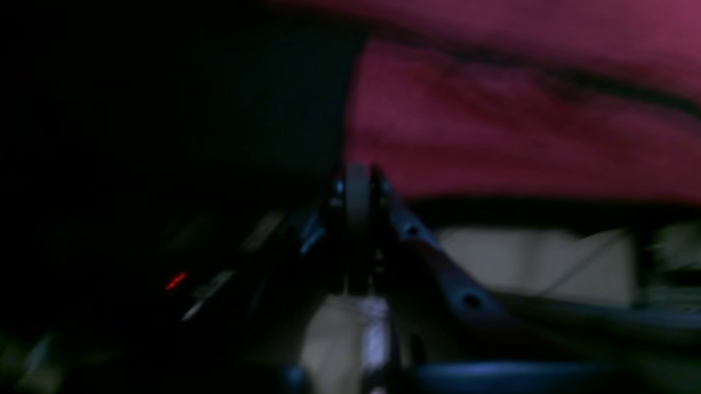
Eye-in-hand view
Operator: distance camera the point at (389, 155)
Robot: Looks like 0.207m.
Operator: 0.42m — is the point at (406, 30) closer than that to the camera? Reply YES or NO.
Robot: YES.
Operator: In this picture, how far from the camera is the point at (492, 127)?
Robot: Somewhere near 0.221m.
